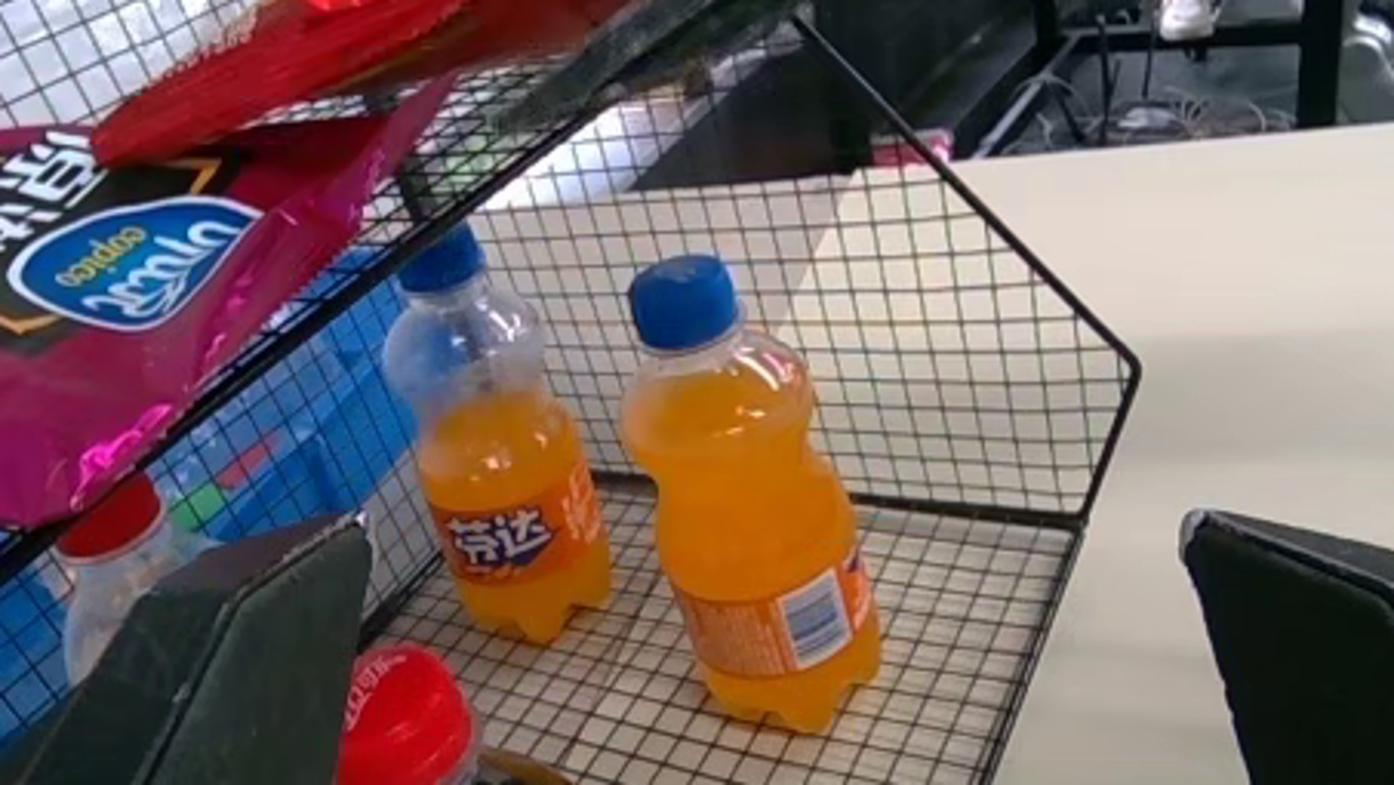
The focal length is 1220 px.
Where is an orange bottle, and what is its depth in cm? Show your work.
Pixel: (755, 512)
Opposite edges: (657, 525), (829, 467)
Span in the image = sqrt((829 - 657)^2 + (525 - 467)^2) = 182 px
Physical span: about 5.4 cm
Depth = focal length * physical span / span in the image = 1220 * 5.4 / 182 = 36.2 cm
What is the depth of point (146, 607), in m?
0.077
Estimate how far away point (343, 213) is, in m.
0.233
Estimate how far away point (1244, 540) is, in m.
0.095
